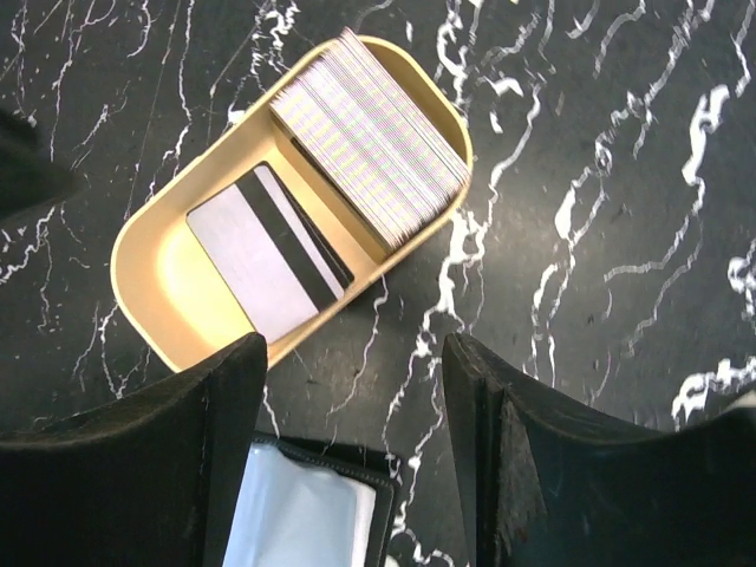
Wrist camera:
Say whether the single card near column 254, row 278 is left of the gripper. Answer in JSON.
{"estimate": true}

Camera view: the tray near column 139, row 289 left or right of the gripper? Answer in JSON.
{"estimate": "left"}

aim check on the credit cards near column 372, row 135, tolerance 0.97 inches
Answer in JSON.
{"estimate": true}

Still short of the credit cards near column 372, row 135 after the jaws advance 6 inches straight ahead? Answer in JSON.
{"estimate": false}

Give the along-axis distance from the fingertip plane to the tray near column 139, row 289. Give it in inches. Answer in JSON.
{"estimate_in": 3.0}

How far ahead along the tool axis is the single card near column 254, row 278 from the TCP? Give it in inches. Answer in JSON.
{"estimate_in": 3.5}

